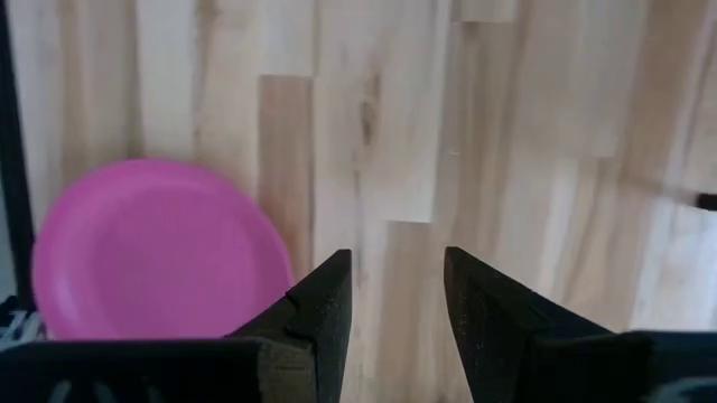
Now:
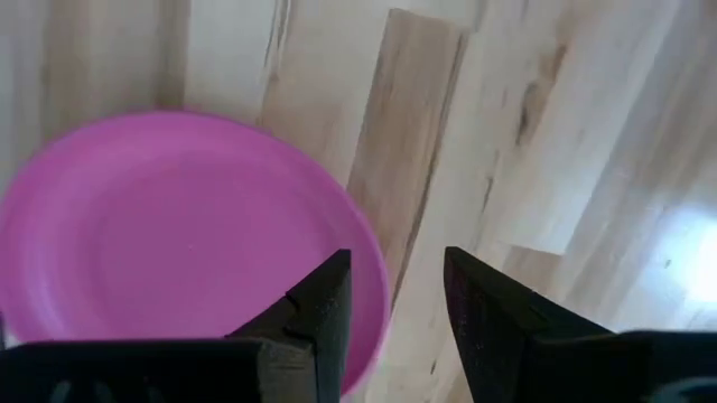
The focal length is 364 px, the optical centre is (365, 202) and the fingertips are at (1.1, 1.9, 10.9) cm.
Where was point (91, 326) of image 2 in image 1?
[103, 328]
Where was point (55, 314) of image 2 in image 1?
[79, 320]
